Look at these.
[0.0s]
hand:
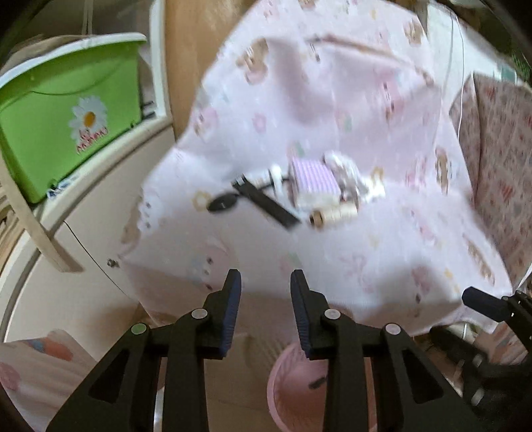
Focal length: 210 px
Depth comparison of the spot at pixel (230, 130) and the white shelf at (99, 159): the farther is the white shelf at (99, 159).
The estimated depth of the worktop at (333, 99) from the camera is 23.2 cm.
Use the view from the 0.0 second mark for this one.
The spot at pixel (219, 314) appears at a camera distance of 8.2 cm.
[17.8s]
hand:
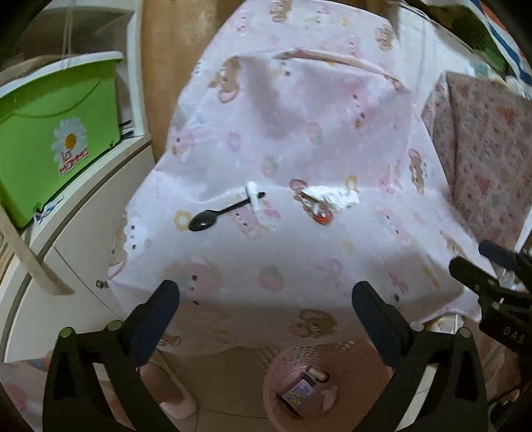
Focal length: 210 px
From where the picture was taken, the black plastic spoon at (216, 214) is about 25.7 cm away.
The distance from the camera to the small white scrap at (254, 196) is 27.6 cm.
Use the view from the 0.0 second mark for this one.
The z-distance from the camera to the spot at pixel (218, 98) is 21.9 cm.
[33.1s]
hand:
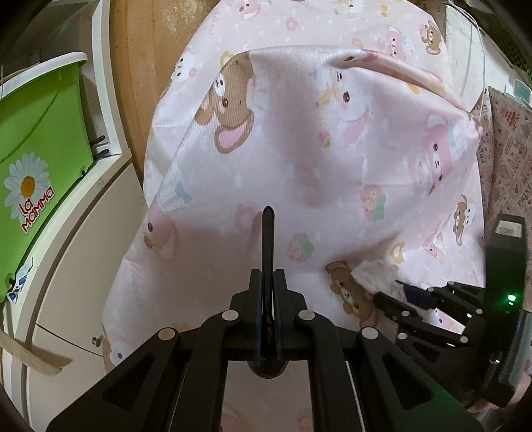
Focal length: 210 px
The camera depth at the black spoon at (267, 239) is 13.5 cm.
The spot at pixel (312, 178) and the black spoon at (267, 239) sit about 6.1 cm from each other.
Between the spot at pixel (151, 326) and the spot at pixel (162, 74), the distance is 57.8 cm.
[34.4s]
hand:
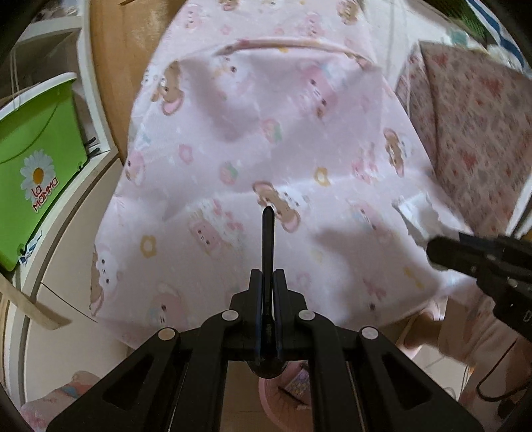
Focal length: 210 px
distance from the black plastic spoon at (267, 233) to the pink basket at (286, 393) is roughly 50.6 cm
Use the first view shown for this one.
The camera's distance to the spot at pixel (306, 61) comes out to 20.4 cm.
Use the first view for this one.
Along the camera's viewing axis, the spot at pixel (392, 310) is 15.0 cm out.
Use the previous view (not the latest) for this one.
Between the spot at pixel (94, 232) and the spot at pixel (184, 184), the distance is 34.6 cm.
